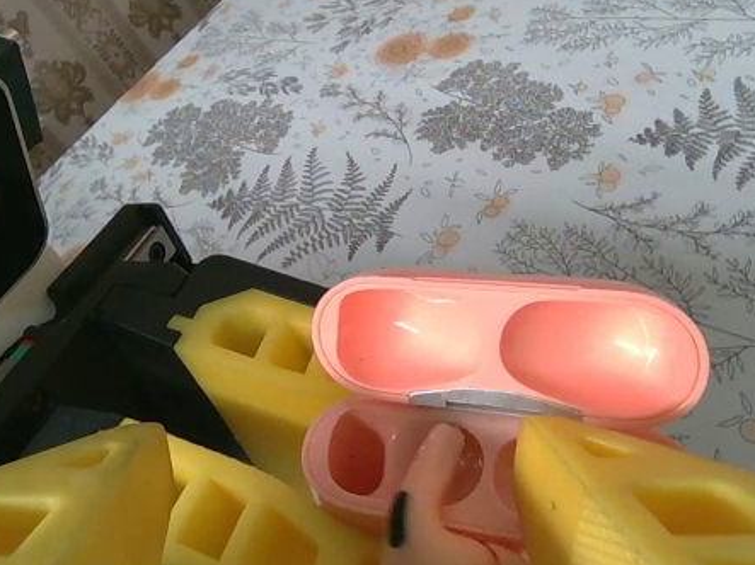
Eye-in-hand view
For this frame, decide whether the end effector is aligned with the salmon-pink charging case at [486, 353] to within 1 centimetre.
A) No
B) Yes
A)
